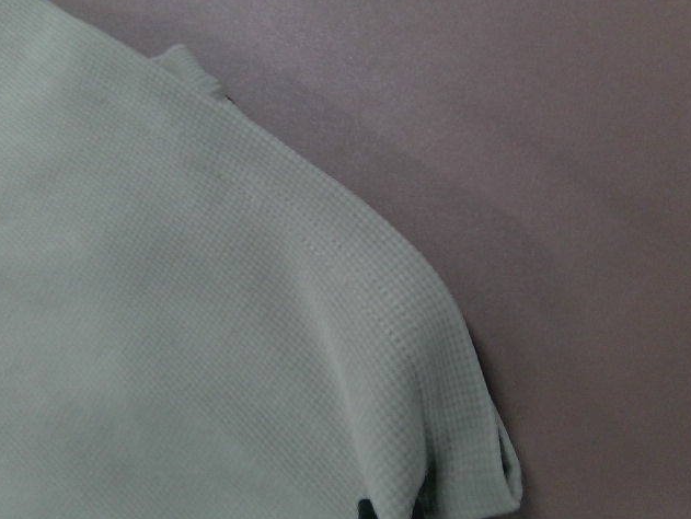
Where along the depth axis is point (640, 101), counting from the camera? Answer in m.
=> The camera is 0.162 meters from point (640, 101).
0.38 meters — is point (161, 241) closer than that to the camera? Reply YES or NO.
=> YES
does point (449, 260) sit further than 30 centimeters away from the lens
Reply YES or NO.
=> NO
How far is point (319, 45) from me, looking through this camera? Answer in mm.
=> Approximately 188 millimeters.
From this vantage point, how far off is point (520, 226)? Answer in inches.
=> That's 6.6 inches.
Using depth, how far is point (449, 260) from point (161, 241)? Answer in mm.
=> Approximately 106 millimeters.
